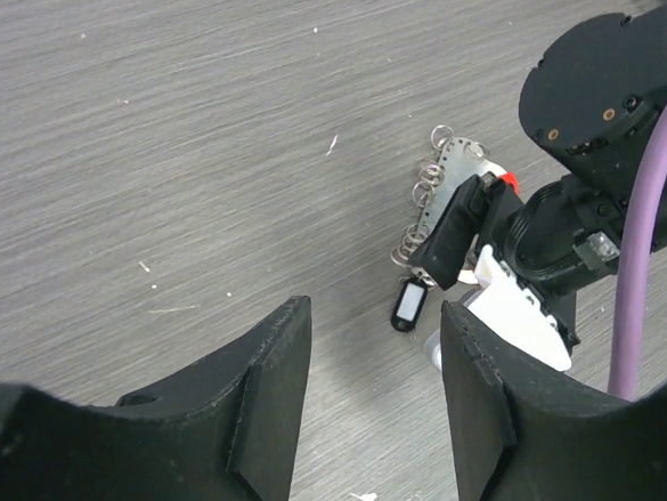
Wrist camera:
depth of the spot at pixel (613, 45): 6.7 inches.
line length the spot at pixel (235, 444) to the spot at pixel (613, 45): 7.2 inches.
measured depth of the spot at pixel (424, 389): 15.6 inches.
